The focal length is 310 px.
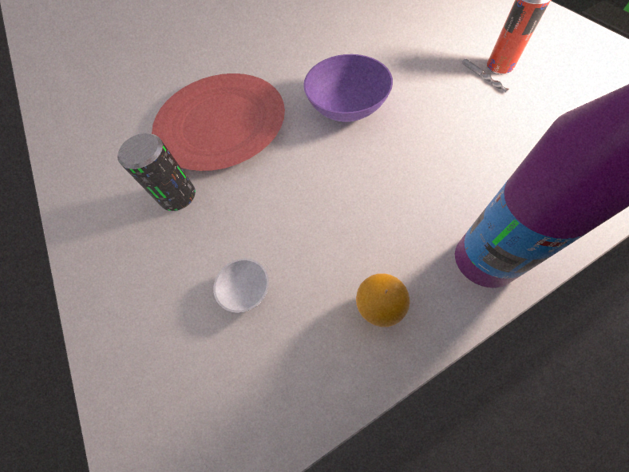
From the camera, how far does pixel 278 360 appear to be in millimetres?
408

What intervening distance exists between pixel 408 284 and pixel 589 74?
0.586 m

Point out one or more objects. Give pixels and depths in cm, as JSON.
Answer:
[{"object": "can", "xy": [156, 171], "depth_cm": 44.4}, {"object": "plate", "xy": [219, 120], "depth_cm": 62.1}, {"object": "bowl", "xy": [348, 86], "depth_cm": 63.2}]

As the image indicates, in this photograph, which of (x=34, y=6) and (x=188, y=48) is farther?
(x=34, y=6)

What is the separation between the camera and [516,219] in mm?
308

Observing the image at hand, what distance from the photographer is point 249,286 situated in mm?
455

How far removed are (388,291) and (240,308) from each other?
0.678 feet

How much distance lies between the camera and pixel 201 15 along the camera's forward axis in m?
0.816

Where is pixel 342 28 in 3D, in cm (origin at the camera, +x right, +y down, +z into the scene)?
(6.6, -50.1, 74.1)

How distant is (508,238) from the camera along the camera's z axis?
0.331 m

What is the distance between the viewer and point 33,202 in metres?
1.636

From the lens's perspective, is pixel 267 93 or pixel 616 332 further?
pixel 267 93

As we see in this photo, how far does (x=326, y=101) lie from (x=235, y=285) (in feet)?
1.348

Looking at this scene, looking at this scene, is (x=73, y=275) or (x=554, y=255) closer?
(x=554, y=255)

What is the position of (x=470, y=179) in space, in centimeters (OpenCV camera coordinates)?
(26.2, -9.5, 51.7)

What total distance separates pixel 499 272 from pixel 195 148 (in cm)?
54.8

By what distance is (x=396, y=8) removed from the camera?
762 millimetres

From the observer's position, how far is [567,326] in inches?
18.12
